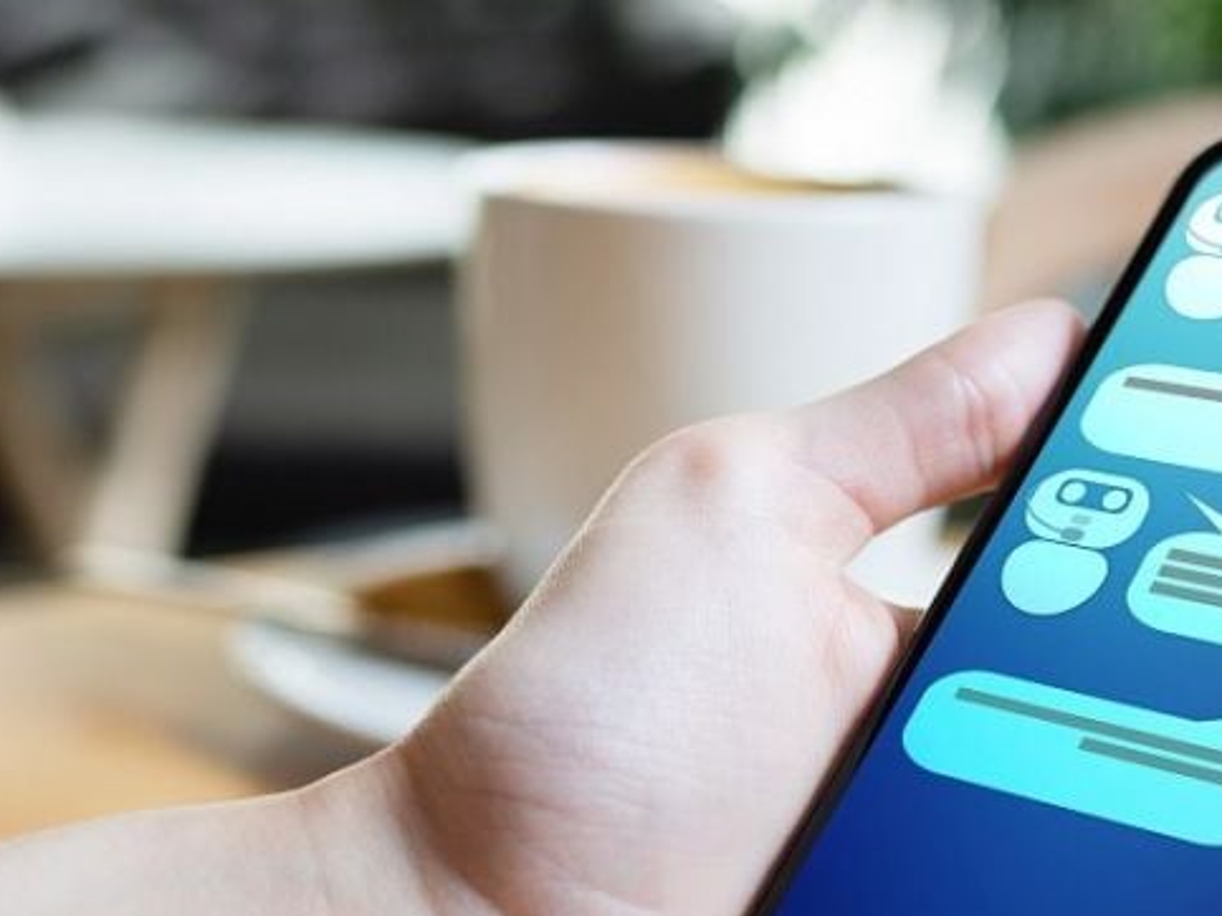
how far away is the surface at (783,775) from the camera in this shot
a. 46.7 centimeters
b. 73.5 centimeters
a
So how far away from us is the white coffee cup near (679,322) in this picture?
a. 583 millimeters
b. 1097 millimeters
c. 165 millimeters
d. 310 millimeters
a
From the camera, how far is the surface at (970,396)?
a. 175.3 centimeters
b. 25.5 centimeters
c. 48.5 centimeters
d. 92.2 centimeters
c
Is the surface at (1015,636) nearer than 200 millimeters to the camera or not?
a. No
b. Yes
a
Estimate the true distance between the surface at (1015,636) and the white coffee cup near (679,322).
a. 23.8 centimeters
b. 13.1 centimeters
b
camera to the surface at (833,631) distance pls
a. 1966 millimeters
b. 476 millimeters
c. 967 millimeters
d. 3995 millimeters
b
